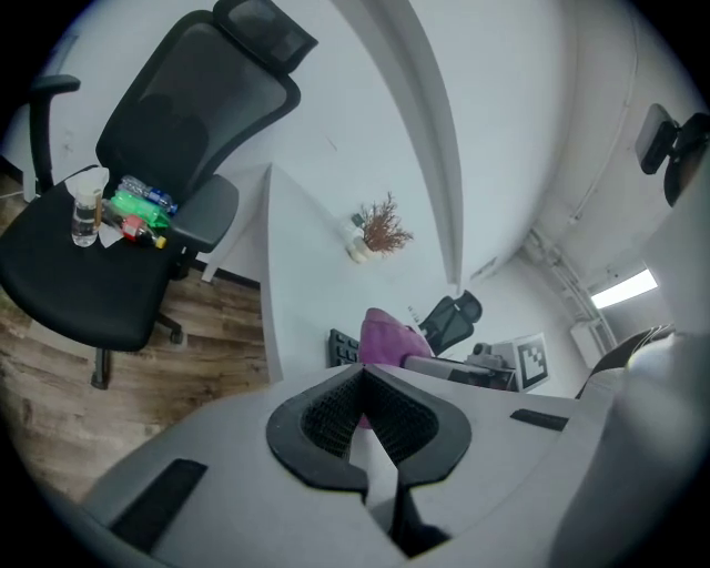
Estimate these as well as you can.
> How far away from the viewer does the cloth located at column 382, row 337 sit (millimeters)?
197 mm.
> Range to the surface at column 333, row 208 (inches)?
Its depth is about 32.9 in.
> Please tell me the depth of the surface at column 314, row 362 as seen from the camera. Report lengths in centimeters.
The surface at column 314, row 362 sits about 19.7 cm away.
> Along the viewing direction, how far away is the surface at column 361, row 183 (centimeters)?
77.7 cm, roughly.
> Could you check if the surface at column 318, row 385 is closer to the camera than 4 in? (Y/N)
Y
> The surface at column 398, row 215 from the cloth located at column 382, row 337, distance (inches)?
It's about 40.2 in.
